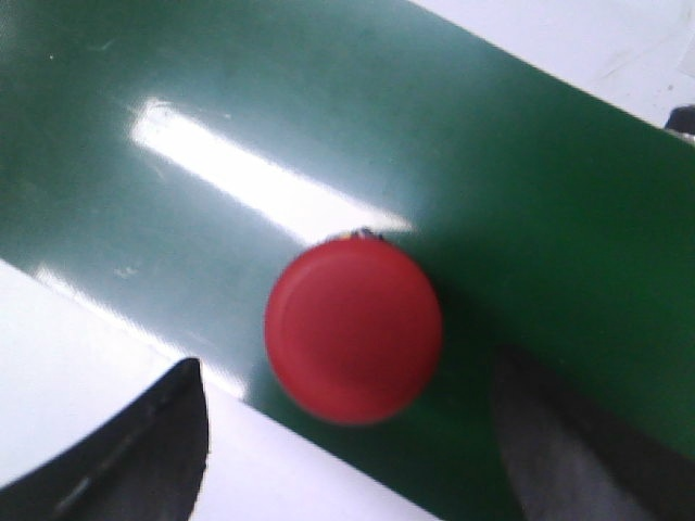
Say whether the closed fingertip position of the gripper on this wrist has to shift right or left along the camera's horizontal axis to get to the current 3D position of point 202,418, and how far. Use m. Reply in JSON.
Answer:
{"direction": "left", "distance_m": 0.032}

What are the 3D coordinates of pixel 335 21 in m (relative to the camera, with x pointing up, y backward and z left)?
(0.079, -0.187, 0.003)

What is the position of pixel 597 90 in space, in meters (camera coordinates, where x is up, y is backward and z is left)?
(0.072, -0.247, -0.116)

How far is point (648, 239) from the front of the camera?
0.178 metres

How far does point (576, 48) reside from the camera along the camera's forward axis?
9.79 inches

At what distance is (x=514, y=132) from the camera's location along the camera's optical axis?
18.2cm

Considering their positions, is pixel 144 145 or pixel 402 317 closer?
pixel 402 317

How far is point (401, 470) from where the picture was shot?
0.602 ft

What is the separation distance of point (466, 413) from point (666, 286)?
0.078 metres

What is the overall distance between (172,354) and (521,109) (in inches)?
5.80

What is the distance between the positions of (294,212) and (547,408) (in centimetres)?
11.8

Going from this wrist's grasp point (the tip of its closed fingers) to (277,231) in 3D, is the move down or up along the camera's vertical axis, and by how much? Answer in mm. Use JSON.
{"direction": "up", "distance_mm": 38}

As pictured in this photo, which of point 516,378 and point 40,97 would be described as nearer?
point 516,378

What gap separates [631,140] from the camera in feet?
0.586

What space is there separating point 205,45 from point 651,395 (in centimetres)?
19.3

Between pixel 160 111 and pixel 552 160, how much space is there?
0.449 ft

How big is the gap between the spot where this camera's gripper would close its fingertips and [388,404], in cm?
0.9

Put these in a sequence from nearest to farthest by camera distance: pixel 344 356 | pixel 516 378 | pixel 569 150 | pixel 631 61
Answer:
pixel 516 378 → pixel 344 356 → pixel 569 150 → pixel 631 61

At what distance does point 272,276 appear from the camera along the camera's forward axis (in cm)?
18.7

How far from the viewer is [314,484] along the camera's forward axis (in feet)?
0.842

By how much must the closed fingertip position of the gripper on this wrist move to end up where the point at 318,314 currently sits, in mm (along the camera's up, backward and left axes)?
(17, -5, 9)

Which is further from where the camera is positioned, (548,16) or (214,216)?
(548,16)

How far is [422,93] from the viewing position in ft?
0.604

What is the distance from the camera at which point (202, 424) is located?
4.30 inches

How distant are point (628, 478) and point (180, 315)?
0.503 feet

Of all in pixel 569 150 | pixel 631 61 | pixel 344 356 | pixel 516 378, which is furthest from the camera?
pixel 631 61

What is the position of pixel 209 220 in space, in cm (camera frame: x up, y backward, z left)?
(1.0, -18.9, 4.8)
